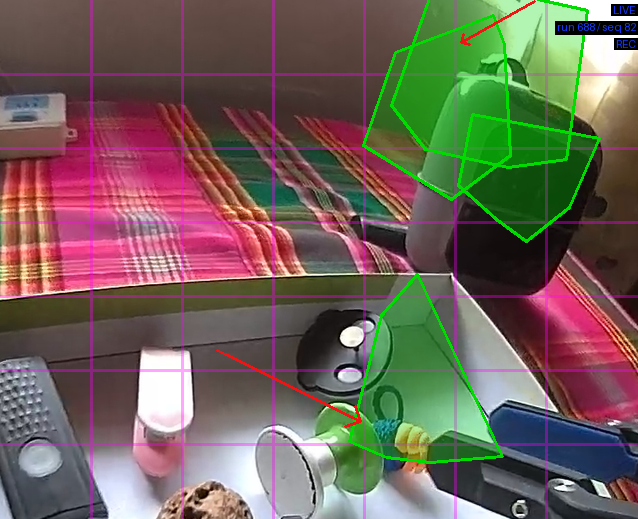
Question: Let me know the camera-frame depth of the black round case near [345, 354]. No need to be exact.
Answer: 215 millimetres.

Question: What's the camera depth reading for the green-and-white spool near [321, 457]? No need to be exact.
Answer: The camera is 157 millimetres from the green-and-white spool near [321, 457].

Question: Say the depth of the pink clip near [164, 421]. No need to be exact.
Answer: I'd say 150 millimetres.

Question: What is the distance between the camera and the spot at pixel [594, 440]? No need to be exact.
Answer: That's 156 millimetres.

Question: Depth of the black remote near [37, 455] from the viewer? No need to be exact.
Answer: It's roughly 127 millimetres from the lens.

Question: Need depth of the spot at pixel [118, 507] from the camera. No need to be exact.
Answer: Its depth is about 144 millimetres.

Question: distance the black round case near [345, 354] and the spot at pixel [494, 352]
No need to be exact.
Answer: Best guess: 77 millimetres.

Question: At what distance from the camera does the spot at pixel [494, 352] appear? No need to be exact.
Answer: The depth is 240 millimetres.

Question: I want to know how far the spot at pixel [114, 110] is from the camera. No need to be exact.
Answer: Around 429 millimetres.

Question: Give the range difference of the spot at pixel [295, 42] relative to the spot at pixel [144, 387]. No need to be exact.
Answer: 393 millimetres, approximately.

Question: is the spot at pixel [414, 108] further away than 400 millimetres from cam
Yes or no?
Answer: Yes

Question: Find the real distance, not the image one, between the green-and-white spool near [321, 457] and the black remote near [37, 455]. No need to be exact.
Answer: Looks like 88 millimetres.

